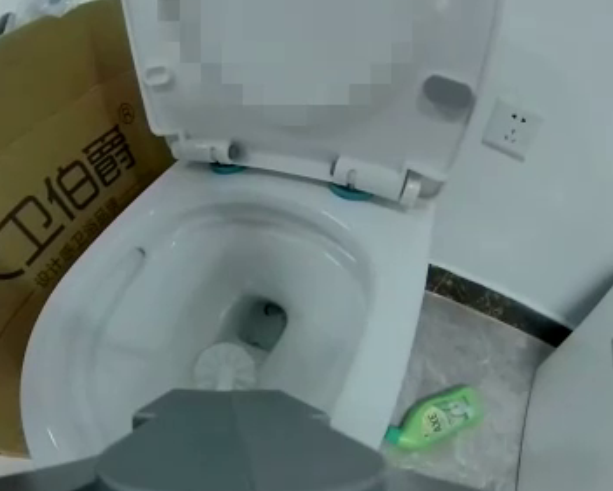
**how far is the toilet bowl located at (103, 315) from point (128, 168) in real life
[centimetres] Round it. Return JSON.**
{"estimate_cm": 27}

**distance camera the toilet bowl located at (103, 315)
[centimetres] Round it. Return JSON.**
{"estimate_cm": 25}

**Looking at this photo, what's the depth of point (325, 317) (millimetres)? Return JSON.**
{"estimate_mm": 334}

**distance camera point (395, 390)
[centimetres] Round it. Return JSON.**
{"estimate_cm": 17}

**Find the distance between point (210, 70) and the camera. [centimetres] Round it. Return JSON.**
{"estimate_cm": 27}

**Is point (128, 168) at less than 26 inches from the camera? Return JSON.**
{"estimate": true}

